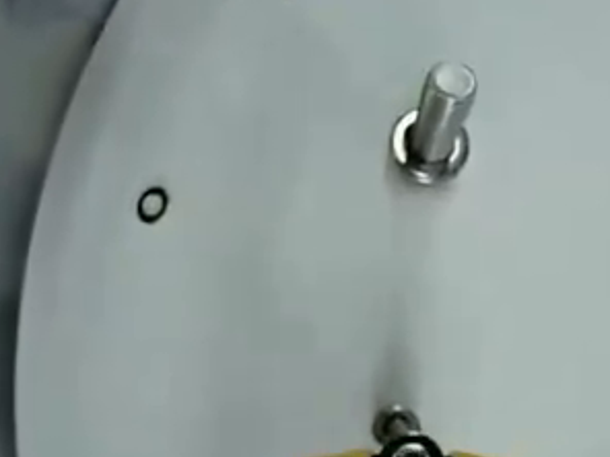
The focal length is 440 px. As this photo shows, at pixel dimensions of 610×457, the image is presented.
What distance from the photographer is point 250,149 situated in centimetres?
21.6

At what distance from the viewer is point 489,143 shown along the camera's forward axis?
20.2 cm

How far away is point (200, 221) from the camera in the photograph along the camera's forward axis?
209mm

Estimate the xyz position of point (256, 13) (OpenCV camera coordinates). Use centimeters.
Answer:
(-3.4, -13.0, 24.4)

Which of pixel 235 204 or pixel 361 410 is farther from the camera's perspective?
pixel 235 204

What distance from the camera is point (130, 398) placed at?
19.0 cm

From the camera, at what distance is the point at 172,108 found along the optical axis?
0.231 meters

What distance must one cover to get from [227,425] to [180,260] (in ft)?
0.260

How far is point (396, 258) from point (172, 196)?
11.5 centimetres

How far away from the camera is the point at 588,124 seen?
0.651 feet

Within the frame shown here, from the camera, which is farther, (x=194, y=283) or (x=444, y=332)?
(x=194, y=283)

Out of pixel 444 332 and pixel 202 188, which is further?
pixel 202 188

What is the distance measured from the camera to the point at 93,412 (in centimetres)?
19.0

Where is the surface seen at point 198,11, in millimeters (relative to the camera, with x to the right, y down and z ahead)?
(-73, -138, 251)

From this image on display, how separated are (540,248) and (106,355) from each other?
219 mm

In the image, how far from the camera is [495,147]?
0.201 m

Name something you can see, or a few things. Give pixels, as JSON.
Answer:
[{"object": "small bolt", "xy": [394, 425]}]

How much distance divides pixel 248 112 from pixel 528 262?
15.8 centimetres
